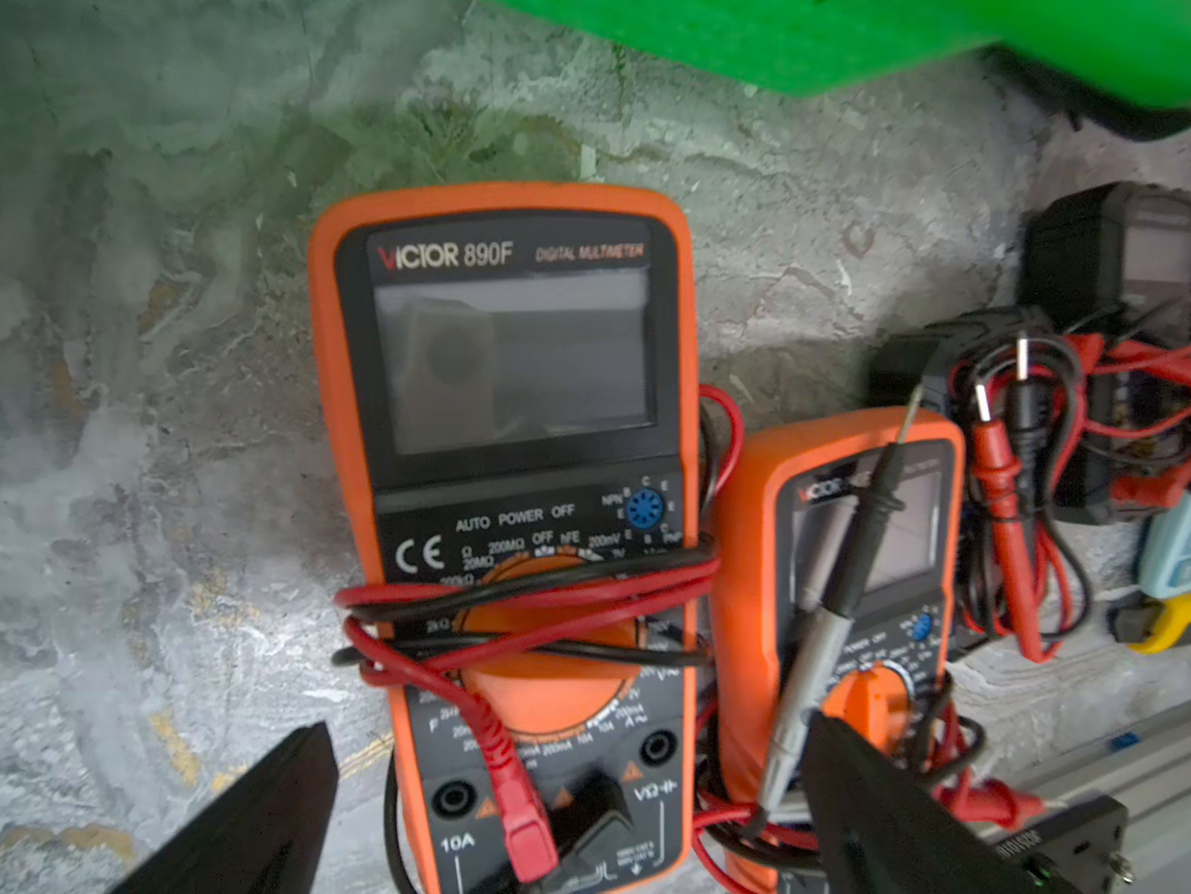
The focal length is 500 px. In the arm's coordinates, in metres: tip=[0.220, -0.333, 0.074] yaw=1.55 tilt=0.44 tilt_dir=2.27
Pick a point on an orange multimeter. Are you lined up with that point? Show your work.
Orange multimeter: pixel (507, 463)
Where the gripper would land: (543, 688)
Gap right in the image ≈ -0.005 m
Gap up in the image ≈ 0.047 m
Image right, in the arm's axes = (cos(yaw), sin(yaw)) = (cos(1.55), sin(1.55)) = (0.021, 1.000)
Image up, in the arm's axes = (-sin(yaw), cos(yaw)) = (-1.000, 0.021)
Move = gap right · image right + gap up · image up = -0.005 · (0.021, 1.000) + 0.047 · (-1.000, 0.021) = (-0.047, -0.004) m
New position = tip + move = (0.220, -0.333) + (-0.047, -0.004) = (0.173, -0.337) m
Length of the move = √((-0.047)² + (-0.004)²) = 0.047 m
Lined up (within 0.02 m)? 0.047 ≥ 0.02, so no
